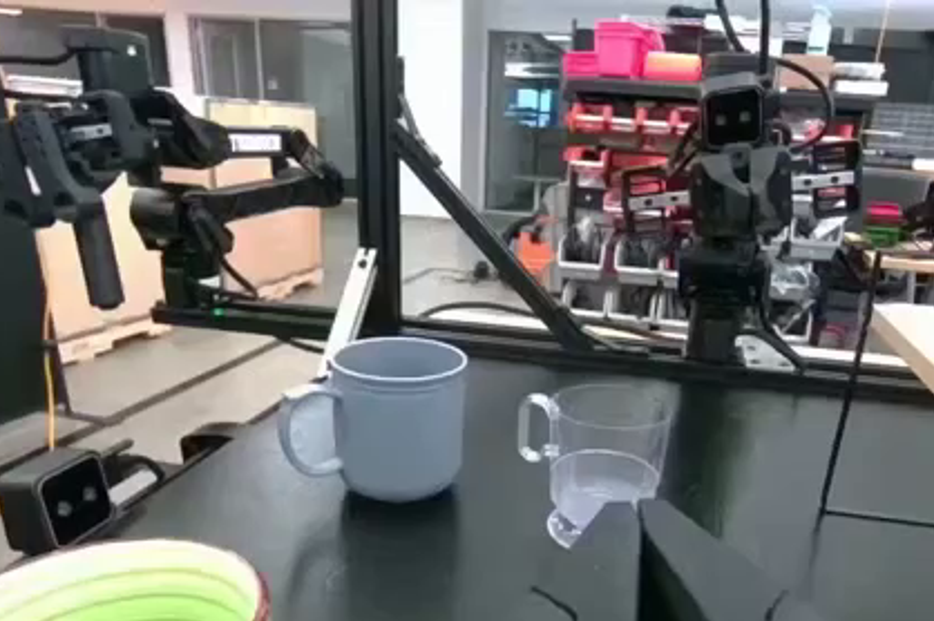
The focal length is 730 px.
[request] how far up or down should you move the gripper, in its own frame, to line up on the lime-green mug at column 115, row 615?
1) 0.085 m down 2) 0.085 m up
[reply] 1
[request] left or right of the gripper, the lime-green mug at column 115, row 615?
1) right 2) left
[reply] 2
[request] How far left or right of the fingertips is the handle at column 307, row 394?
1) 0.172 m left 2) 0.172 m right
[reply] 1
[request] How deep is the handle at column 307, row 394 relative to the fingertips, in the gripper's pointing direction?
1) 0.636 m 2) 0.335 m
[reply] 2
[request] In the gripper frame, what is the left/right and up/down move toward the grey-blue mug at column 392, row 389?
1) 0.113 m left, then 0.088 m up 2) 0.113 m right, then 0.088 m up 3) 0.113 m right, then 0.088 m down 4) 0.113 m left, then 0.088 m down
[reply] 4
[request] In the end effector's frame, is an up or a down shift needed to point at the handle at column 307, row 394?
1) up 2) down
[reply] 2
